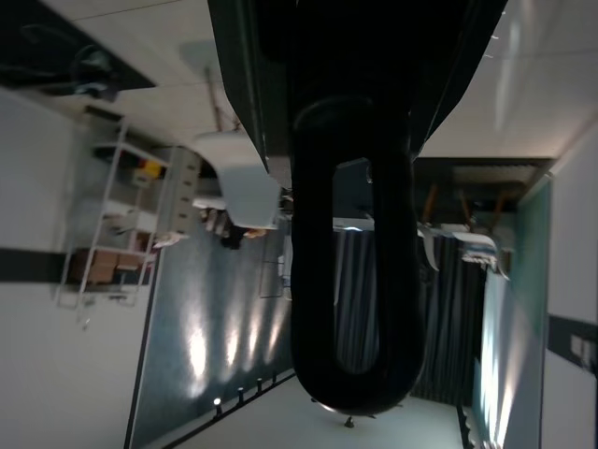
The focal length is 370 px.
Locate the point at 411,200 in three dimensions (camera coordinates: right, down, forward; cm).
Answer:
(1.8, -0.5, 6.3)

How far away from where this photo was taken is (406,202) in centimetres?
6.4

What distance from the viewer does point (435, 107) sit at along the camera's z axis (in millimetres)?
73

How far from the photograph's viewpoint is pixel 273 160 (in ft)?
0.267

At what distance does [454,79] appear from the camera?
7.0 cm

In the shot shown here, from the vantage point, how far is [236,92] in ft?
0.237

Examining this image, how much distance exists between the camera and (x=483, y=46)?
0.218ft

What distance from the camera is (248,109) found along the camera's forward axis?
0.243 ft

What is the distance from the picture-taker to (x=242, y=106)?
2.91 inches

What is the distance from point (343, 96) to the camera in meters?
0.064
